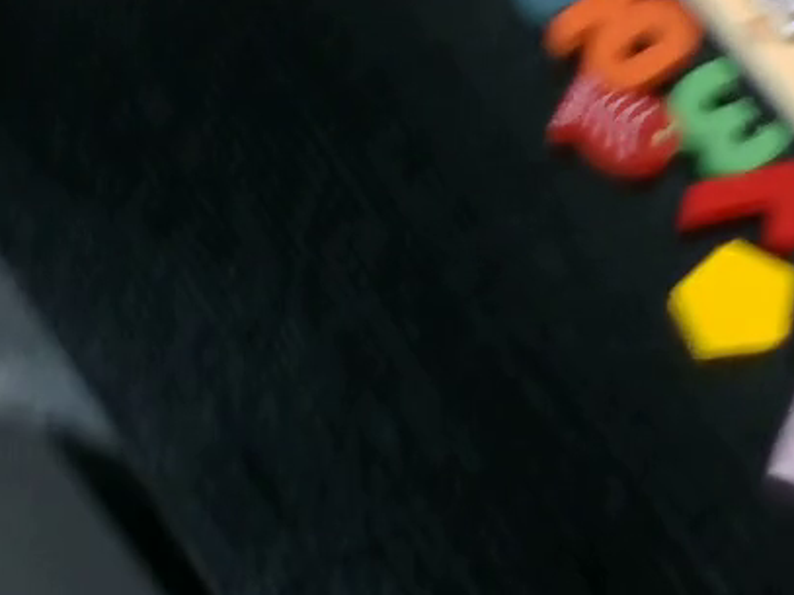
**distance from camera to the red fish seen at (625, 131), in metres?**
About 0.388 metres

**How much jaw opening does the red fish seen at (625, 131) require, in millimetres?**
About 27 millimetres

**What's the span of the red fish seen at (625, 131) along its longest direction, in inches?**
About 1.6 inches

